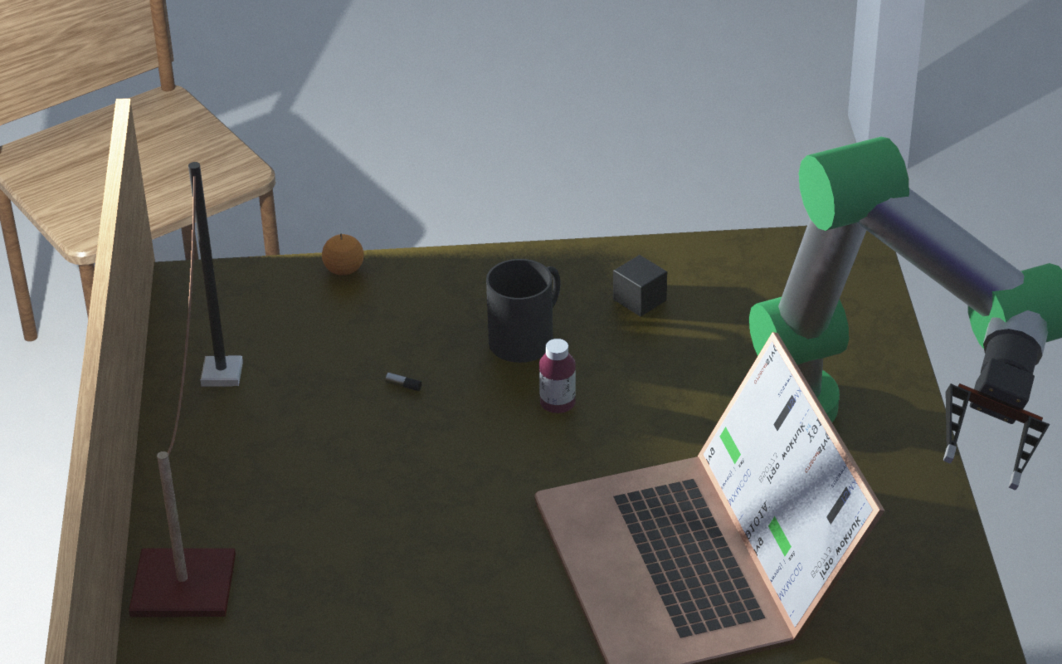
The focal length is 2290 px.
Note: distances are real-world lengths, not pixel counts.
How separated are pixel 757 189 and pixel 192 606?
249.0 cm

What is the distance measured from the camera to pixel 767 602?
2.845 metres

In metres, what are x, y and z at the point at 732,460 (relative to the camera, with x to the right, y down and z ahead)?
(0.262, 0.167, 2.982)

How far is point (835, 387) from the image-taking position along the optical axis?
3123mm

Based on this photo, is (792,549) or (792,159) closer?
(792,549)

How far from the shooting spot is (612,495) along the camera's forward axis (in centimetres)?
299.8

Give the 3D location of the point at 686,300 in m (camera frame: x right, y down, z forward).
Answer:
(0.226, -0.046, 3.332)

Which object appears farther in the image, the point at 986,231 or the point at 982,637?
the point at 986,231

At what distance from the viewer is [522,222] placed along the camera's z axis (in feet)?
16.378

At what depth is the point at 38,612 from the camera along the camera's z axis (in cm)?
410.8

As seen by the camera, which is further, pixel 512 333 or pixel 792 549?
pixel 512 333

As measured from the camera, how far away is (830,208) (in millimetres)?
2740

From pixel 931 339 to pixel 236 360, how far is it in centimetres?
188.9

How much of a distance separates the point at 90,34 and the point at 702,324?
1666 millimetres

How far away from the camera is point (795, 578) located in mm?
2816

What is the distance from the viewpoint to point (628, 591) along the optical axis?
2.863m

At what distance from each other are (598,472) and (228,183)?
151.4 cm
